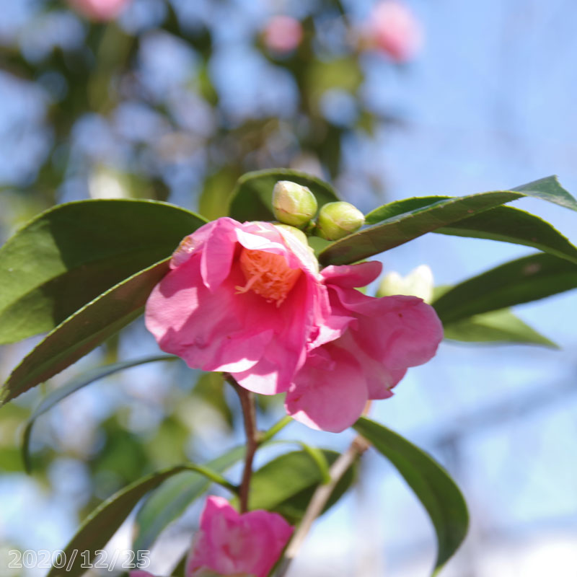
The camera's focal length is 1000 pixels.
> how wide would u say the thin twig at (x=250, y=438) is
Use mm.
3 millimeters
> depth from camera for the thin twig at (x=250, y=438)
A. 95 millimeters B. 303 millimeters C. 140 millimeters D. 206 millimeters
B
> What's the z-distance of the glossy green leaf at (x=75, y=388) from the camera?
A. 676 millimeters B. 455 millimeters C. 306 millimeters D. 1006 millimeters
C
